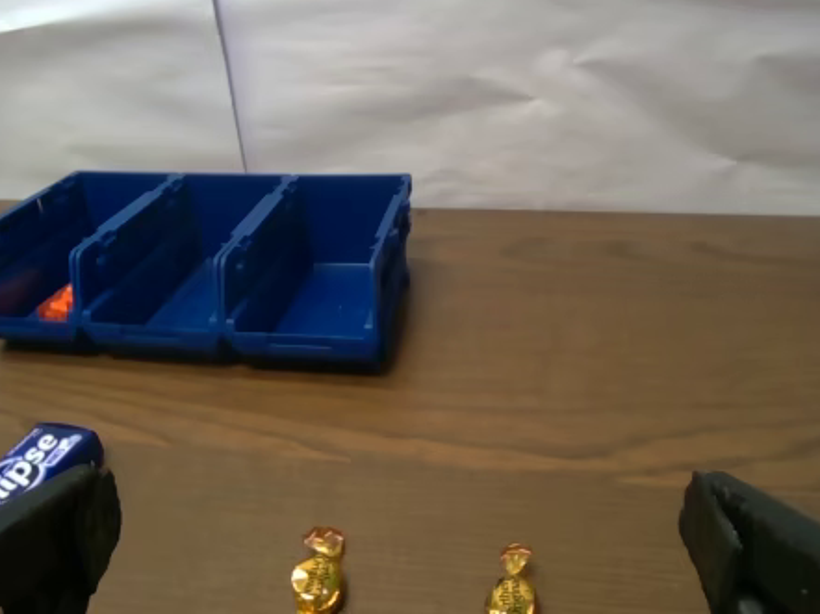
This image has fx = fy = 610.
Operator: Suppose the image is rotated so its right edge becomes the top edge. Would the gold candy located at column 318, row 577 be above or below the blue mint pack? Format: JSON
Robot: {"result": "above"}
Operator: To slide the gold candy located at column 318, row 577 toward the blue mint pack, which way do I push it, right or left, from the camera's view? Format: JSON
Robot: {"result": "left"}
